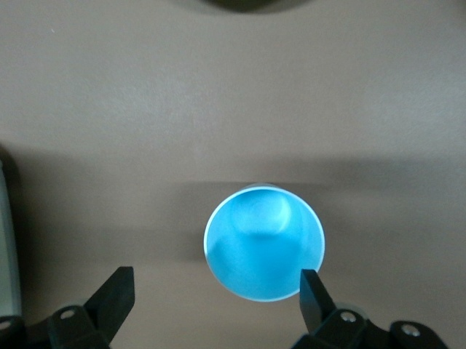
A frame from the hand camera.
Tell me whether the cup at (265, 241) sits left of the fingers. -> No
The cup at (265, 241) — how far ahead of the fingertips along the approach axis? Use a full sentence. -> The approach-axis offset between the TCP and the cup at (265, 241) is 95 mm.
